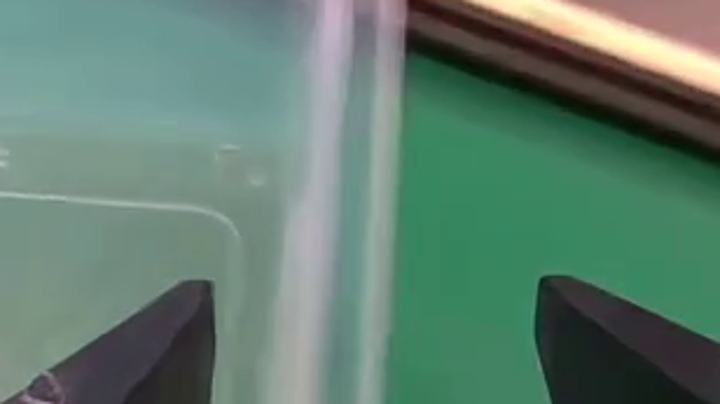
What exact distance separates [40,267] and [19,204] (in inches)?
0.94

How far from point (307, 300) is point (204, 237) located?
0.042 meters

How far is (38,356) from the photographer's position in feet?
0.820

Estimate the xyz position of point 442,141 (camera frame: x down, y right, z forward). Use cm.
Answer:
(-2.2, 3.0, 28.3)

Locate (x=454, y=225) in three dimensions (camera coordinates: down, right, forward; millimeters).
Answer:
(8, 34, 277)

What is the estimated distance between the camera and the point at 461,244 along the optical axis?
27.5cm

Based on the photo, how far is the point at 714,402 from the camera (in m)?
0.072

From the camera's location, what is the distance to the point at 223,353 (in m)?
0.258

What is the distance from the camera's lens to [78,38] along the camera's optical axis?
27.5 centimetres

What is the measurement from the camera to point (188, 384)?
86 millimetres

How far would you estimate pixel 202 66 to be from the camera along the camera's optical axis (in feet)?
0.916

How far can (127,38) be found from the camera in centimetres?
27.7

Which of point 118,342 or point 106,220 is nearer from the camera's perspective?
point 118,342

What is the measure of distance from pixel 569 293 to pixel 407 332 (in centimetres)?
16.9

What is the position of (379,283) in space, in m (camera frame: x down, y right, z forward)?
(0.029, 0.007, 0.270)

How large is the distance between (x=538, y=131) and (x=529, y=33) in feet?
0.118

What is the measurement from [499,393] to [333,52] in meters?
0.137

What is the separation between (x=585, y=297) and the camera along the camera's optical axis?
0.329 feet

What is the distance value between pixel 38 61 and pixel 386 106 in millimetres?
129

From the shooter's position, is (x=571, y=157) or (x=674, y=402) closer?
(x=674, y=402)

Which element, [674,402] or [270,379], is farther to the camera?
[270,379]
